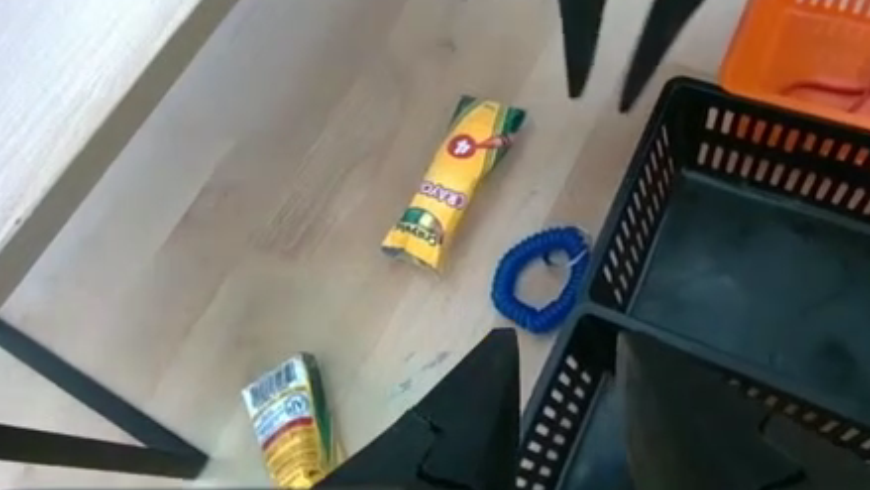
How far ahead of your fingertips is the pack at column 450, row 181, counting only the way the gripper faces? Measure in cm. Round it. Leave out the unit.
=> 20
If the end effector travels 10 cm straight along where it's pointed, does it stop short of the coil at column 543, row 278?
=> yes
Left/right offset of the pack at column 450, row 181 with respect to the end effector? Measure in cm. Round it. Leave out the unit. Use signs: + is left.
=> 4
